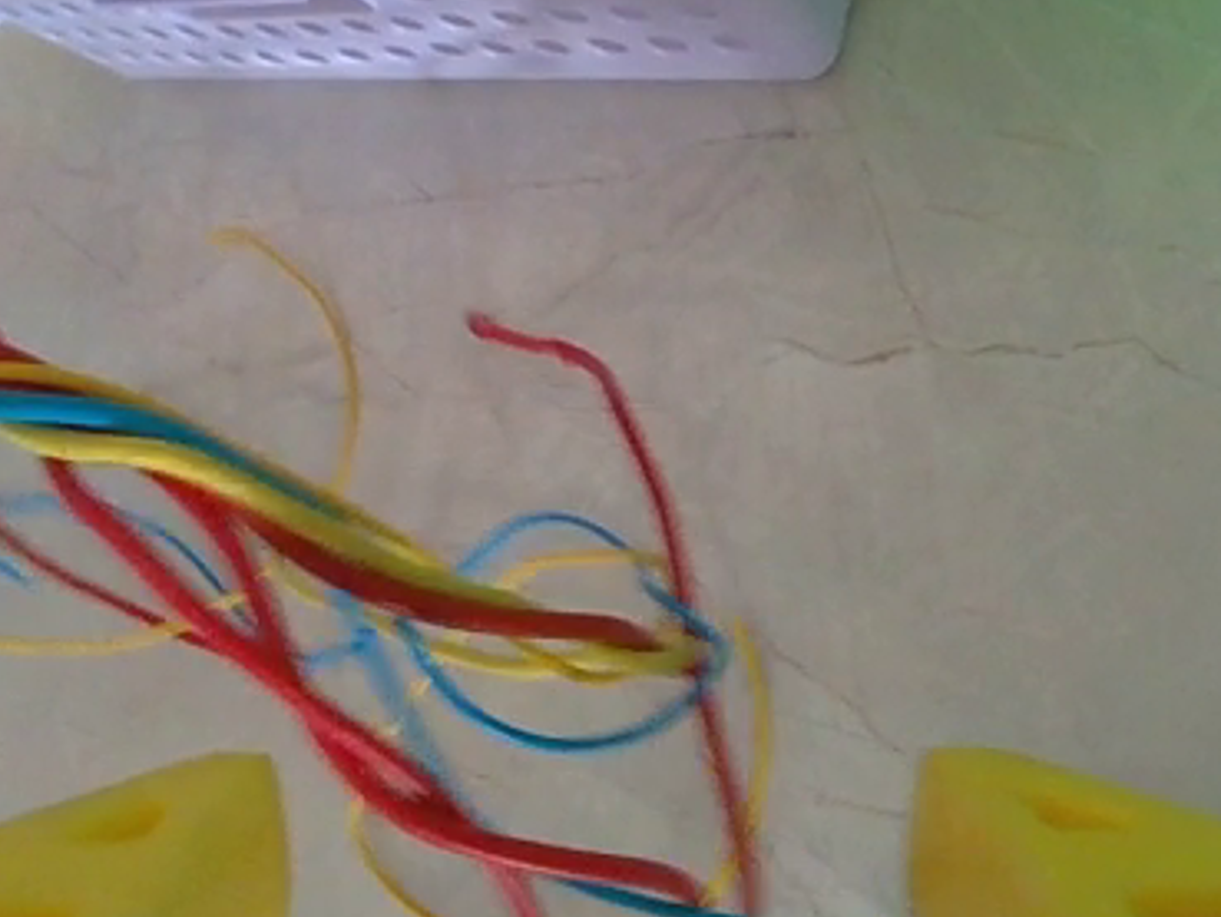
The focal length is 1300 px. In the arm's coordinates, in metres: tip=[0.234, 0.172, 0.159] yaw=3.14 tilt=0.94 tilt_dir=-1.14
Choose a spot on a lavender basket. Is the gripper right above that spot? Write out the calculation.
Lavender basket: at (524, 11)
Spot straight below the gripper: (1043, 816)
Gap right in the picture ≈ -0.071 m
Gap up in the picture ≈ 0.154 m
Picture right, in the arm's axes = (cos(yaw), sin(yaw)) = (cos(3.14), sin(3.14)) = (-1.000, 0.002)
Picture up, in the arm's axes = (-sin(yaw), cos(yaw)) = (-0.002, -1.000)
Move = gap right × picture right + gap up × picture up = -0.071 × (-1.000, 0.002) + 0.154 × (-0.002, -1.000) = (0.071, -0.154) m
New position = tip + move = (0.234, 0.172) + (0.071, -0.154) = (0.305, 0.018) m
Length of the move = √(0.071² + (-0.154)²) = 0.170 m
Lined up (within 0.02 m)? 0.170 ≥ 0.02, so no
